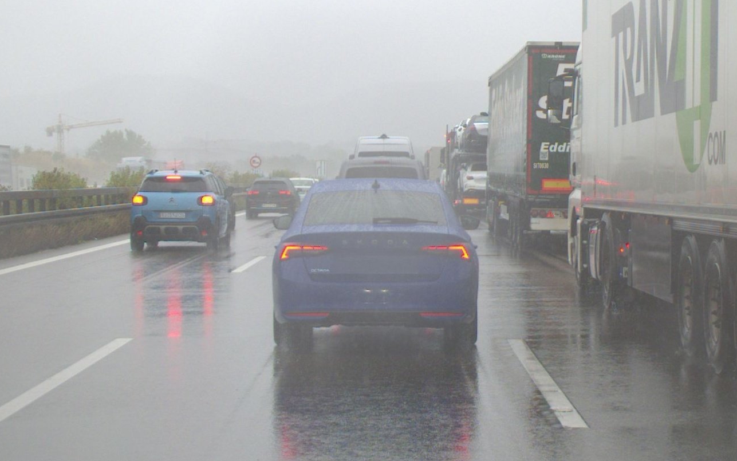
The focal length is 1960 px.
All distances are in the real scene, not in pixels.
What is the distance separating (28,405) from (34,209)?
107 ft

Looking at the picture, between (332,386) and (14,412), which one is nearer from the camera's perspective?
(14,412)

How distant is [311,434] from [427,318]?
1319 millimetres

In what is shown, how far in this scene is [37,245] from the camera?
122 feet

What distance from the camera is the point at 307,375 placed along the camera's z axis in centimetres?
1575

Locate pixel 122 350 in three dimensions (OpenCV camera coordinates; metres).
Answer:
(-2.08, 1.01, 16.68)

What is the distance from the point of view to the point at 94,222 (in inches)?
1727

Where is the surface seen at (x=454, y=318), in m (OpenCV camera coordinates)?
(0.69, 0.70, 15.82)

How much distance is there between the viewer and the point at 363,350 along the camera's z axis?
15.8 metres

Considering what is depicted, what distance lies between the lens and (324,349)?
15.9 metres

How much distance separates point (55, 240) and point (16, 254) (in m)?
3.34

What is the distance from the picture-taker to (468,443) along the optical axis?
1576 cm

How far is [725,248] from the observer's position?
398 inches

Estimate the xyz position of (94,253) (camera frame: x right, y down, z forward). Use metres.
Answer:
(-5.16, 0.44, 37.10)

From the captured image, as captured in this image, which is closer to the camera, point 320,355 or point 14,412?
point 14,412

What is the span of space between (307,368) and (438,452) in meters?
1.24

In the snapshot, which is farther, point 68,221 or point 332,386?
point 68,221

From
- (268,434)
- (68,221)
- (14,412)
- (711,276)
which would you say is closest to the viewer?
(711,276)

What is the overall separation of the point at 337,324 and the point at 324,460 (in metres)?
1.09

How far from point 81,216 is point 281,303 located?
28203 millimetres

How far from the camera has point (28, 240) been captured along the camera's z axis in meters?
37.9

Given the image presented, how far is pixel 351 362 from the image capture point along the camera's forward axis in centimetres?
1570

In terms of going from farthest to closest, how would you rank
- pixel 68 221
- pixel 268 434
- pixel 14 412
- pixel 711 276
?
pixel 68 221
pixel 268 434
pixel 14 412
pixel 711 276
